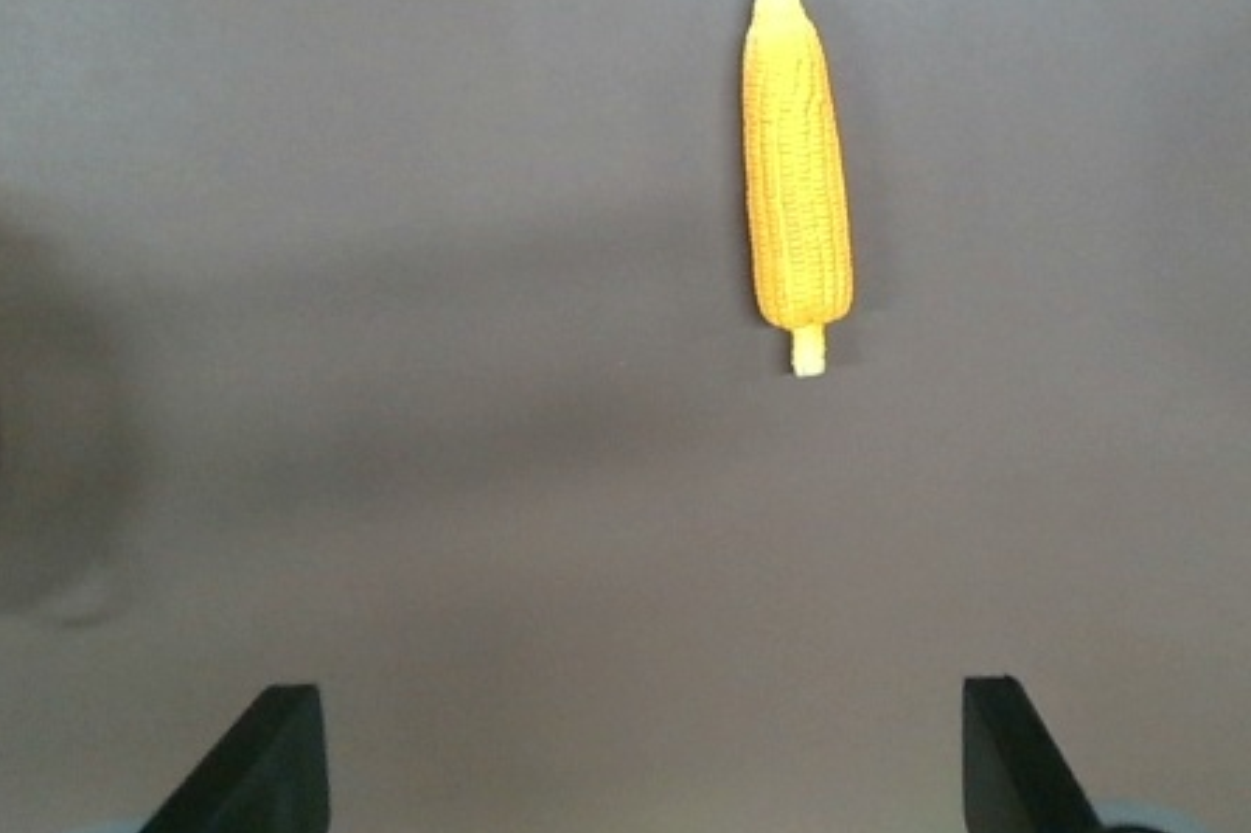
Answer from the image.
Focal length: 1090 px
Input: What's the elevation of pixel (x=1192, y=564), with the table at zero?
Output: ~0.0 cm
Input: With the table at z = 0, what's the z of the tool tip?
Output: ~43.0 cm
